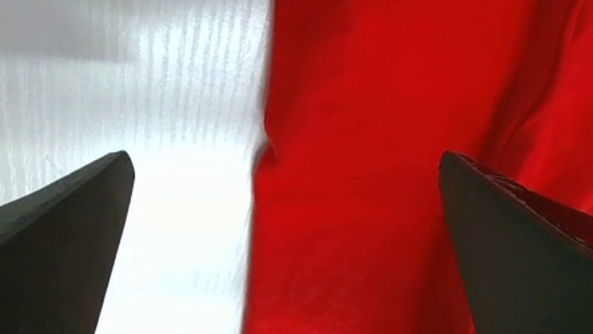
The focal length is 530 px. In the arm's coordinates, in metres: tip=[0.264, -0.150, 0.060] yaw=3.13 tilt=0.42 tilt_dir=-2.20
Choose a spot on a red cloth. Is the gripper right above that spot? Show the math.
Red cloth: pixel (489, 0)
Where the gripper would land: (240, 85)
Offset right in the picture ≈ 0.096 m
Offset up in the picture ≈ 0.026 m
Picture right, in the arm's axes = (cos(yaw), sin(yaw)) = (cos(3.13), sin(3.13)) = (-1.000, 0.012)
Picture up, in the arm's axes = (-sin(yaw), cos(yaw)) = (-0.012, -1.000)
Move = offset right · picture right + offset up · picture up = 0.096 · (-1.000, 0.012) + 0.026 · (-0.012, -1.000) = (-0.096, -0.025) m
New position = tip + move = (0.264, -0.150) + (-0.096, -0.025) = (0.168, -0.175) m
Distance to move = √((-0.096)² + (-0.025)²) = 0.099 m
Lined up (within 0.02 m)? 0.099 ≥ 0.02, so no
